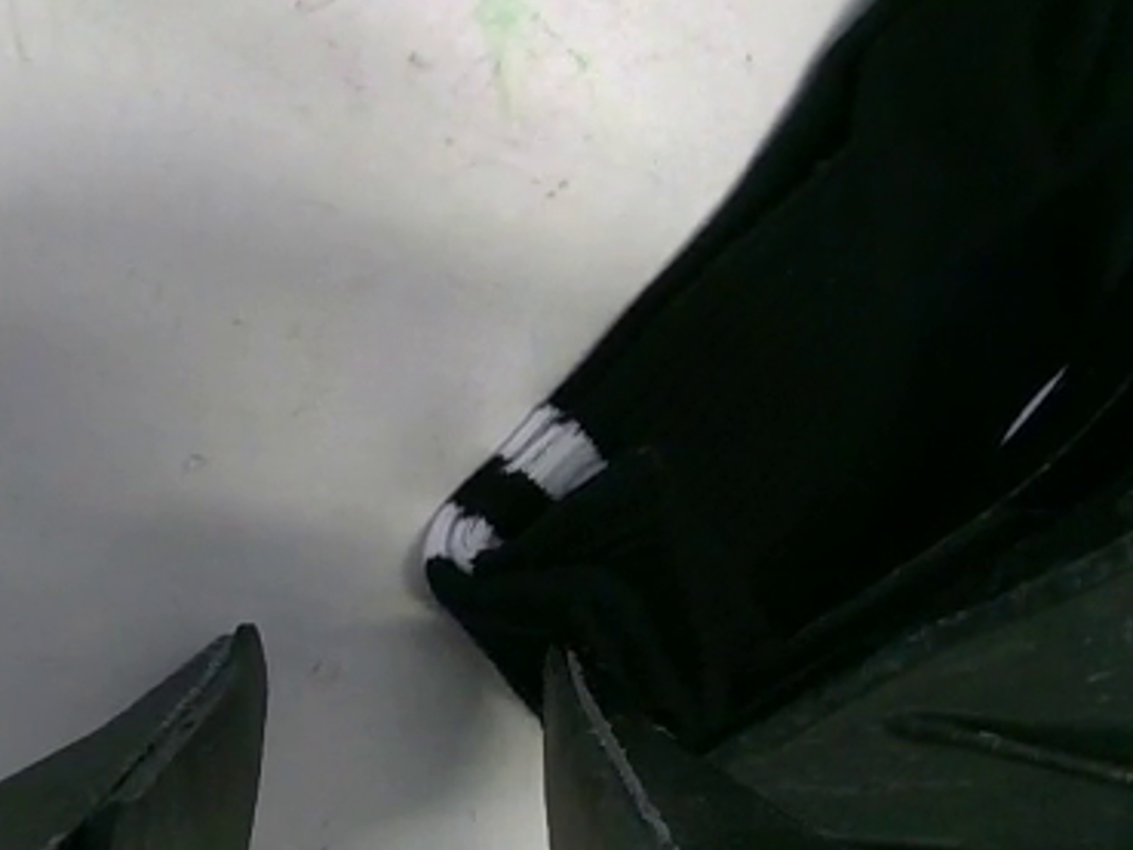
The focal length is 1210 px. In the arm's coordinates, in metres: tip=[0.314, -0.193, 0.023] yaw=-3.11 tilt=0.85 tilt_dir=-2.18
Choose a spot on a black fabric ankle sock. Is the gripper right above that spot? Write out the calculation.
Black fabric ankle sock: at (796, 409)
Spot straight below the gripper: (342, 635)
Gap right in the picture ~ 0.078 m
Gap up in the picture ~ 0.027 m
Picture right, in the arm's axes = (cos(yaw), sin(yaw)) = (cos(-3.11), sin(-3.11)) = (-1.000, -0.032)
Picture up, in the arm's axes = (-sin(yaw), cos(yaw)) = (0.032, -1.000)
Move = gap right * picture right + gap up * picture up = 0.078 * (-1.000, -0.032) + 0.027 * (0.032, -1.000) = (-0.077, -0.029) m
New position = tip + move = (0.314, -0.193) + (-0.077, -0.029) = (0.237, -0.222) m
Length of the move = sqrt((-0.077)**2 + (-0.029)**2) = 0.082 m
Lined up (within 0.02 m)? 0.082 >= 0.02, so no
